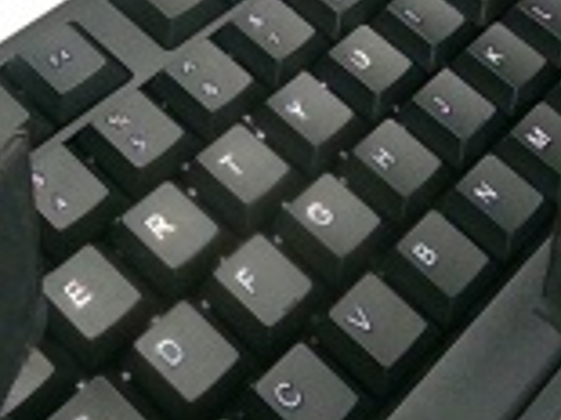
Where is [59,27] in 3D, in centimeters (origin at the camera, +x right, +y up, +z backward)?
(-4.4, 3.6, -15.8)

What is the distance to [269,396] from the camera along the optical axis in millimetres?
129

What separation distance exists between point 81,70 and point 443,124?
0.072 meters

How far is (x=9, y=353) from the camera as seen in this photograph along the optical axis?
97 mm

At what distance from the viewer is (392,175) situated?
153 mm

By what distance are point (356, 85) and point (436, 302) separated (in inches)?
1.89

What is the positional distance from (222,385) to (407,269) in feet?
0.133

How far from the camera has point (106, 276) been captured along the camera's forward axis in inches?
5.28

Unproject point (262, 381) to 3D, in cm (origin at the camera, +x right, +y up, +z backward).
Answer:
(-0.3, -2.9, -13.0)

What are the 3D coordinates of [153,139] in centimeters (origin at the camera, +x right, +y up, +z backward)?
(-2.4, 1.3, -14.8)

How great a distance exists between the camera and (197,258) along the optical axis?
139mm

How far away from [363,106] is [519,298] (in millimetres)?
49

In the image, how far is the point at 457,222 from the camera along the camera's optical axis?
15.4cm

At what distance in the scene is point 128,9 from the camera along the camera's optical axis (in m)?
0.168

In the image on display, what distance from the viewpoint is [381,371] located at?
0.441 feet

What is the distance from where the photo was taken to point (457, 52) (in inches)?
6.99

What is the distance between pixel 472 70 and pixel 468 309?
0.177ft

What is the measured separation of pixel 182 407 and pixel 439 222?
0.059 metres
